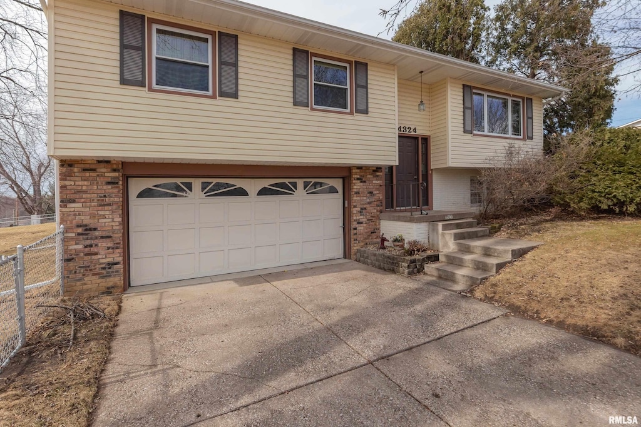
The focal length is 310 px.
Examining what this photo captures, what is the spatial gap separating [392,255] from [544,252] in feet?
9.43

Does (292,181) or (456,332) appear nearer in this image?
(456,332)

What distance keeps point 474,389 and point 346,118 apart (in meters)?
5.98

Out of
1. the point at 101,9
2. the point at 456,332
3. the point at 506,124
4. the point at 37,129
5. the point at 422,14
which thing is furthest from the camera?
the point at 422,14

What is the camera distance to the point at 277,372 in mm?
3125

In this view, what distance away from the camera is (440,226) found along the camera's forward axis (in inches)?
288

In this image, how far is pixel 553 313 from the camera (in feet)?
14.0

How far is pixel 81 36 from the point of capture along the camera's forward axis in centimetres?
506

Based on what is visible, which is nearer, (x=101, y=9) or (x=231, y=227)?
(x=101, y=9)

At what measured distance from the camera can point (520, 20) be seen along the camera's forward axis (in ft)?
45.6

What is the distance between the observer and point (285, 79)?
665 centimetres

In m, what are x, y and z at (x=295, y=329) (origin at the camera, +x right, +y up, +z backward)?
(-0.33, -1.52, -4.09)

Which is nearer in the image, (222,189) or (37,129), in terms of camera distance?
(222,189)

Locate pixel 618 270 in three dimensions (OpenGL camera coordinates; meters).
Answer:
(4.67, -0.89, -4.90)

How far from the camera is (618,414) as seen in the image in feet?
8.05

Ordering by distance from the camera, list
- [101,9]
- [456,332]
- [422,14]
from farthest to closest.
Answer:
[422,14], [101,9], [456,332]

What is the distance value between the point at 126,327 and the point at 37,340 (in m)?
0.89

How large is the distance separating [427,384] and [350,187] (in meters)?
5.65

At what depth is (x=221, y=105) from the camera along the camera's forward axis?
6020 millimetres

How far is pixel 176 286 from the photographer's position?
20.1 feet

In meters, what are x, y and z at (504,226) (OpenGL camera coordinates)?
(4.83, -0.33, -8.20)

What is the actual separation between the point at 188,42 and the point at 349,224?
17.3 feet

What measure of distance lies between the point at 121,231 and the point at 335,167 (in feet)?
15.9
